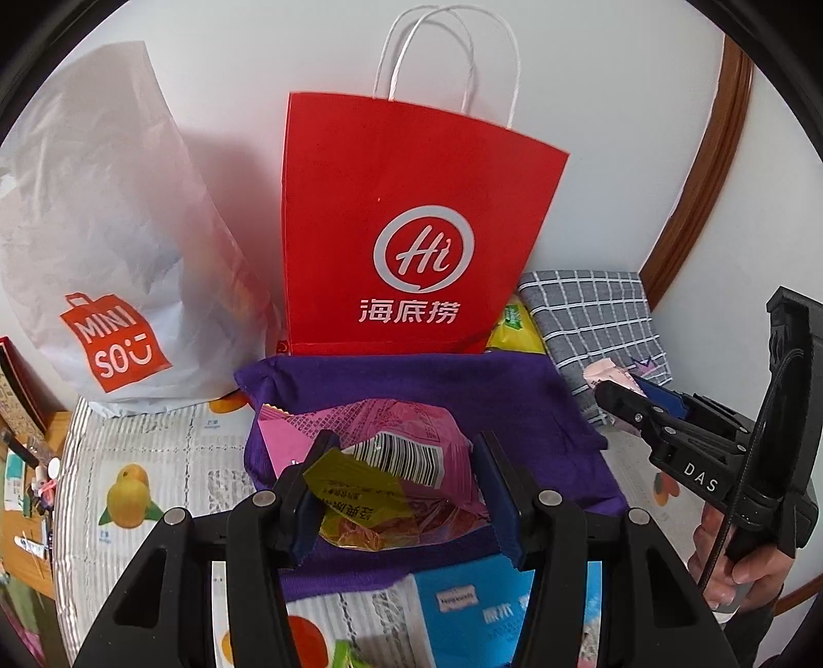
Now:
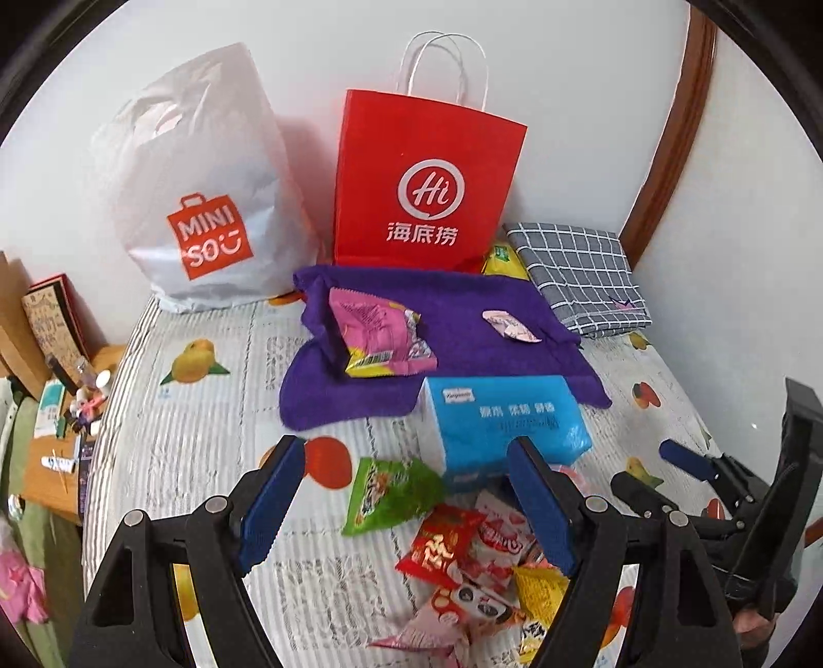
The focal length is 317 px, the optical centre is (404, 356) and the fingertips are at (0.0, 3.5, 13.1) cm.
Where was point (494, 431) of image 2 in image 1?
[498, 635]
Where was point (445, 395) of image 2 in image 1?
[440, 601]
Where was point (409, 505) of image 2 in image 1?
out of view
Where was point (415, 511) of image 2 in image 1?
out of view
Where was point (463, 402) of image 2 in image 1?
[462, 607]
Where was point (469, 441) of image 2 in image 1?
[466, 652]
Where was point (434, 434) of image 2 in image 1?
[422, 633]
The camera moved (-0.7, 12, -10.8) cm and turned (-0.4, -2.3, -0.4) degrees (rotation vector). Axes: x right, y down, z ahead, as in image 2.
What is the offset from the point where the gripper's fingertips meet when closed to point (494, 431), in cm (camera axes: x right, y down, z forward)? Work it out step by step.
In image 1: (498, 635)
Lens distortion: too large to triangulate
Depth ≈ 24.3 cm
Right of the camera ≈ 7.2 cm
Down from the camera ≈ 6.0 cm
Offset = (right, down, depth) - fingertips = (7.2, 6.0, 24.3) - (0.0, 3.5, 13.1) = (7.2, 2.5, 11.2) cm
Between the fingers? no
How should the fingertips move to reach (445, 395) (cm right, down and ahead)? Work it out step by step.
In image 1: (440, 601)
Lens distortion: too large to triangulate
Depth ≈ 26.1 cm
Right of the camera = (x - centre x) · depth / focal length = (445 - 404) · 26.1 / 317 = 3.4 cm
Down from the camera = (y - centre y) · depth / focal length = (395 - 356) · 26.1 / 317 = 3.2 cm
Offset = (right, down, depth) - fingertips = (3.4, 3.2, 26.1) - (0.0, 3.5, 13.1) = (3.4, -0.3, 13.0) cm
Between the fingers? no
